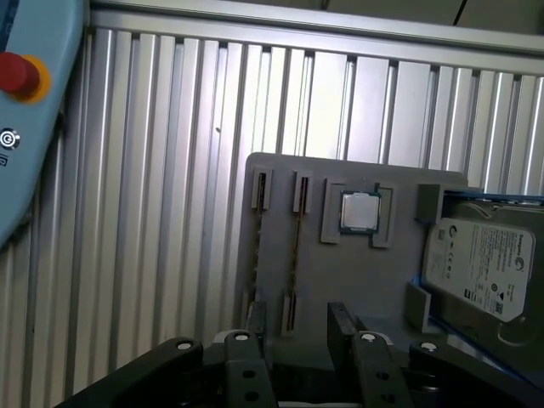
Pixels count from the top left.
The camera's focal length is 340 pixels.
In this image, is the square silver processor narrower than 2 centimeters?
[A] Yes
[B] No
B
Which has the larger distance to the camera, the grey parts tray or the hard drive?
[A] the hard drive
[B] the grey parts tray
B
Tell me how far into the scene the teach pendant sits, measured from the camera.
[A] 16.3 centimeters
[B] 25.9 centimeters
B
